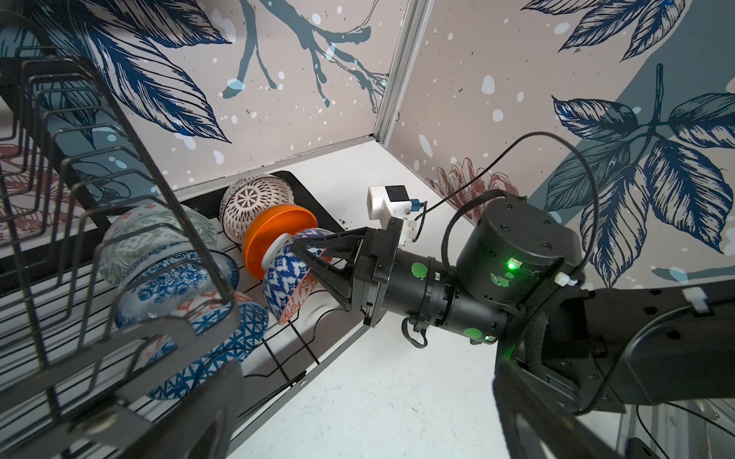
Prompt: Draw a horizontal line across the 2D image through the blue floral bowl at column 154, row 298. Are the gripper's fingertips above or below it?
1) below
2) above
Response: 1)

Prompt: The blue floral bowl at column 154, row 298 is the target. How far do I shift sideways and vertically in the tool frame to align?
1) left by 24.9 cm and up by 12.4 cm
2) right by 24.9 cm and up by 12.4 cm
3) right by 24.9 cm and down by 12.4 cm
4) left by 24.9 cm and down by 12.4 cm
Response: 4)

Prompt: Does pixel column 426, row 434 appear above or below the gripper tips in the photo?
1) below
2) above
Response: 1)

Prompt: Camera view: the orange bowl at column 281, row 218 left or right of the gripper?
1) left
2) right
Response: 1)

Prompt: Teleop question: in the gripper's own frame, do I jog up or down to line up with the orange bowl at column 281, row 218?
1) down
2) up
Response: 1)

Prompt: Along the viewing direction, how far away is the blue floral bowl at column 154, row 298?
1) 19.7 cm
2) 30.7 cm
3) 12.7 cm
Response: 2)

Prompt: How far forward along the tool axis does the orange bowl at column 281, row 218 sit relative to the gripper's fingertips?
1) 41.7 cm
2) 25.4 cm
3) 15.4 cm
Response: 2)

